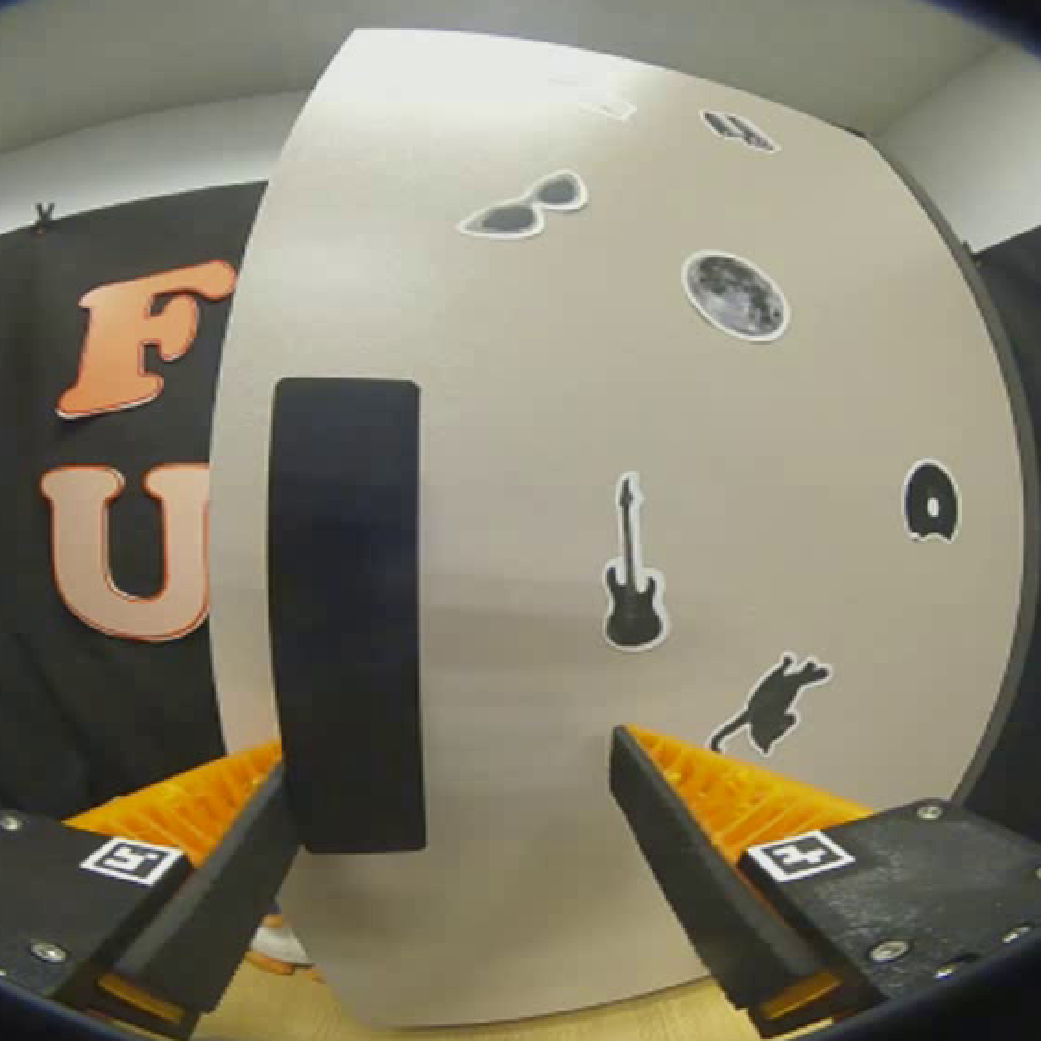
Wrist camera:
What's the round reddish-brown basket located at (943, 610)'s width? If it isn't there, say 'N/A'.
N/A
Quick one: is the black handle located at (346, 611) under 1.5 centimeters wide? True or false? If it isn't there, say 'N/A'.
False
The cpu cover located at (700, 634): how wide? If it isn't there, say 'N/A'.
N/A
